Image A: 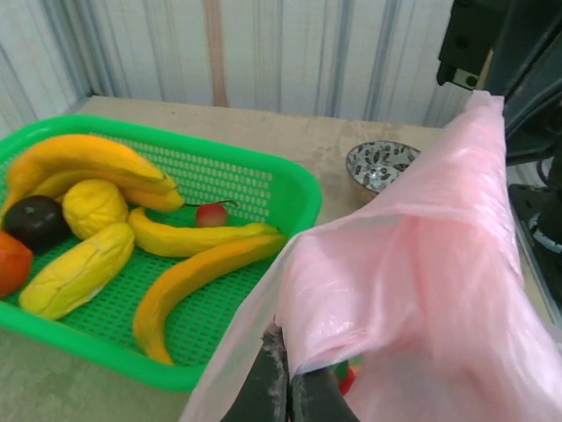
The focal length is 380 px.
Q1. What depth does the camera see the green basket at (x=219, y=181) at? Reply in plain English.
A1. The depth is 18.0 in.

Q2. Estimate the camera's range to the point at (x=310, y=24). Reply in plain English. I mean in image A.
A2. About 25.2 in from the camera.

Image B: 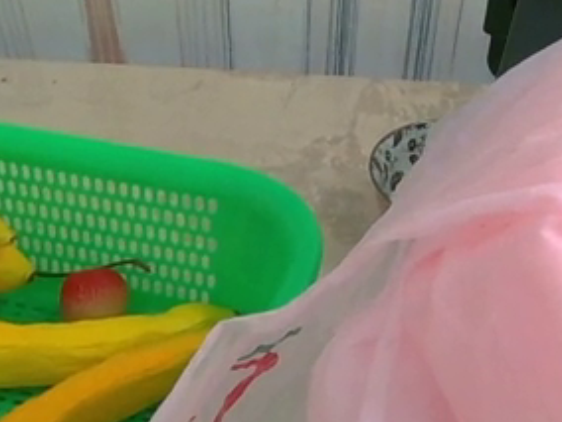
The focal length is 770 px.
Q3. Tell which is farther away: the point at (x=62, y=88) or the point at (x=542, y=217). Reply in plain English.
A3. The point at (x=62, y=88) sits farther back.

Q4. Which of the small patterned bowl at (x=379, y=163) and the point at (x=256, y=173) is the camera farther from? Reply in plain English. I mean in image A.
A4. The small patterned bowl at (x=379, y=163) sits farther back.

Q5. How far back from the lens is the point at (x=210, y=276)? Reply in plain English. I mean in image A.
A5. Estimated at 15.7 in.

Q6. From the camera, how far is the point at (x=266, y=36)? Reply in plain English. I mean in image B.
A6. I'd estimate 29.0 in.

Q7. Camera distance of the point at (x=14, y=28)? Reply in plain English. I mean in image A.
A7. Looks like 22.8 in.

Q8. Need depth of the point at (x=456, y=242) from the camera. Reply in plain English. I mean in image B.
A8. The camera is 3.3 in from the point at (x=456, y=242).

